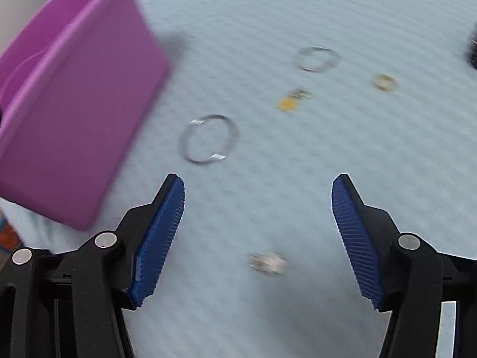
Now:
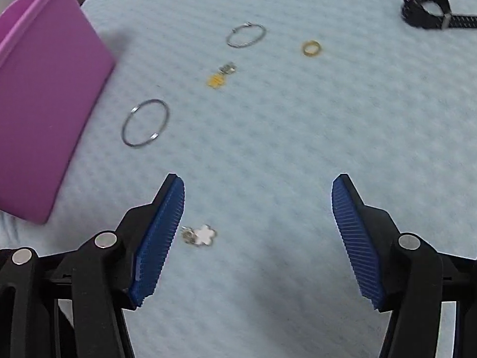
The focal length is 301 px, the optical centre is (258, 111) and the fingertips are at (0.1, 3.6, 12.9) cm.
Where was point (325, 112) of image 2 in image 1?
[398, 150]
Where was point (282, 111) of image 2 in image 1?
[357, 146]
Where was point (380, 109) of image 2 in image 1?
[448, 152]
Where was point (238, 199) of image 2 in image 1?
[311, 230]
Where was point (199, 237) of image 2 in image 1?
[269, 265]
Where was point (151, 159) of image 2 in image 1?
[215, 179]
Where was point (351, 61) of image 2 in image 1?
[422, 101]
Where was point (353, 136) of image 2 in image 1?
[422, 177]
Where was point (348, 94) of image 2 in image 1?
[419, 135]
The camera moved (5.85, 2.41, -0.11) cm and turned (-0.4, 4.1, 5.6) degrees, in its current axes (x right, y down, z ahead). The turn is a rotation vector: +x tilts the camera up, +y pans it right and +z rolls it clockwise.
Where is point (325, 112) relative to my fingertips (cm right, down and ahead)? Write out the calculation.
Match in image 1: (398, 150)
Lens distortion: too large to triangulate
Depth ~ 29.4 cm
Right of the camera ~ 6.7 cm
Down from the camera ~ 0.0 cm
From the fingertips = (right, down, depth) - fingertips = (6.7, 0.0, 29.4) - (0.1, 3.6, 12.9) = (6.6, -3.6, 16.5) cm
Would closing now pinch that exact spot? no
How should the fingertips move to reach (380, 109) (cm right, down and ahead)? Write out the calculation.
Match in image 1: (448, 152)
Lens distortion: too large to triangulate
Depth ~ 27.7 cm
Right of the camera ~ 11.9 cm
Down from the camera ~ -0.2 cm
From the fingertips = (right, down, depth) - fingertips = (11.9, -0.2, 27.7) - (0.1, 3.6, 12.9) = (11.8, -3.8, 14.8) cm
Would closing now pinch that exact spot? no
